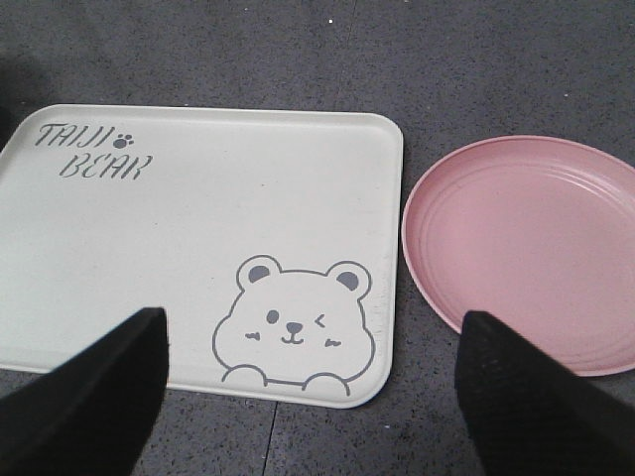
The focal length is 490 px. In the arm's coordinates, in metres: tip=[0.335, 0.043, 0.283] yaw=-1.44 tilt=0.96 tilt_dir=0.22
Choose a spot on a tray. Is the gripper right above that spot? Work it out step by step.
Tray: at (248, 222)
Where the gripper would land: (353, 468)
Gap right in the image ≈ -0.081 m
Gap up in the image ≈ 0.188 m
Image right, in the arm's axes = (cos(yaw), sin(yaw)) = (cos(-1.44), sin(-1.44)) = (0.130, -0.991)
Image up, in the arm's axes = (-sin(yaw), cos(yaw)) = (0.991, 0.130)
Move = gap right * image right + gap up * image up = -0.081 * (0.130, -0.991) + 0.188 * (0.991, 0.130) = (0.176, 0.105) m
New position = tip + move = (0.335, 0.043) + (0.176, 0.105) = (0.511, 0.148) m
Length of the move = sqrt(0.176^2 + 0.105^2) = 0.205 m
Lined up (within 0.02 m)? 0.205 >= 0.02, so no
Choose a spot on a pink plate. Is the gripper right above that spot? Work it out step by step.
Pink plate: at (519, 228)
Where the gripper would land: (353, 468)
Gap right in the image ≈ 0.136 m
Gap up in the image ≈ 0.169 m
Image right, in the arm's axes = (cos(yaw), sin(yaw)) = (cos(-1.44), sin(-1.44)) = (0.130, -0.991)
Image up, in the arm's axes = (-sin(yaw), cos(yaw)) = (0.991, 0.130)
Move = gap right * image right + gap up * image up = 0.136 * (0.130, -0.991) + 0.169 * (0.991, 0.130) = (0.185, -0.113) m
New position = tip + move = (0.335, 0.043) + (0.185, -0.113) = (0.520, -0.070) m
Length of the move = sqrt(0.185^2 + (-0.113)^2) = 0.217 m
Lined up (within 0.02 m)? 0.217 >= 0.02, so no
